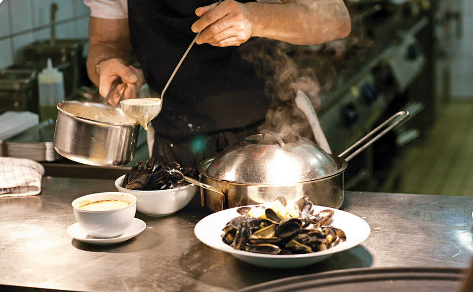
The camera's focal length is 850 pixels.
- In the real world, how long is the white bowl of mussels seen at (282, 233)?
- Approx. 0.30 m.
- Okay, and how long is the white saucer?
- Approx. 0.14 m.
- Give me a length estimate for the domed metal lid.
- Approx. 0.27 m.
